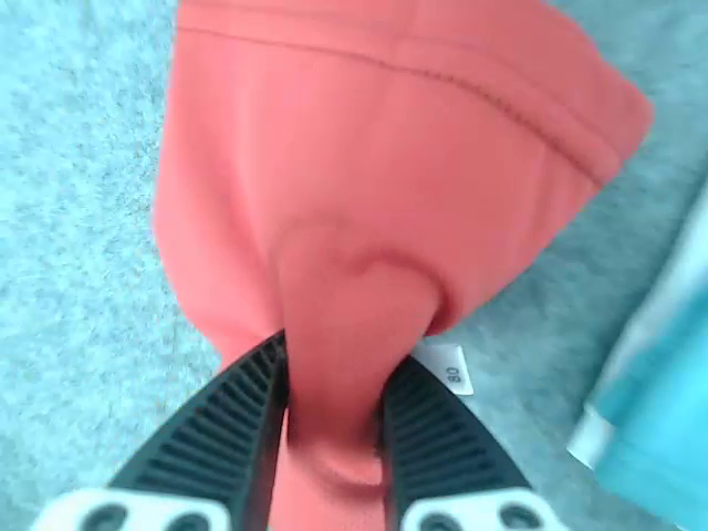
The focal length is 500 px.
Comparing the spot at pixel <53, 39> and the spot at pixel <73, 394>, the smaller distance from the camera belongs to the spot at pixel <53, 39>.
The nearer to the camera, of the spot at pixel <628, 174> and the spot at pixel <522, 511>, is the spot at pixel <522, 511>.
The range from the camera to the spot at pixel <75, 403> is 10 inches.
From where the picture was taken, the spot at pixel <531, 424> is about 9 inches away.
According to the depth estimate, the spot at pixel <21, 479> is 10 inches from the camera.
